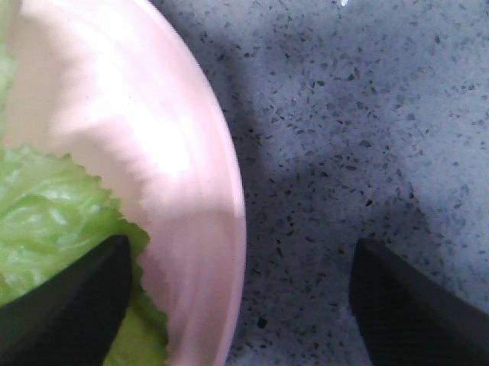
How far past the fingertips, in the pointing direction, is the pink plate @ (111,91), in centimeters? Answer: 3.2 centimeters.
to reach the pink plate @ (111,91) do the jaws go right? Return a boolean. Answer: False
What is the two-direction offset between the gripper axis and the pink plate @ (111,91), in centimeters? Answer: Left by 4.6 centimeters / up by 5.0 centimeters.
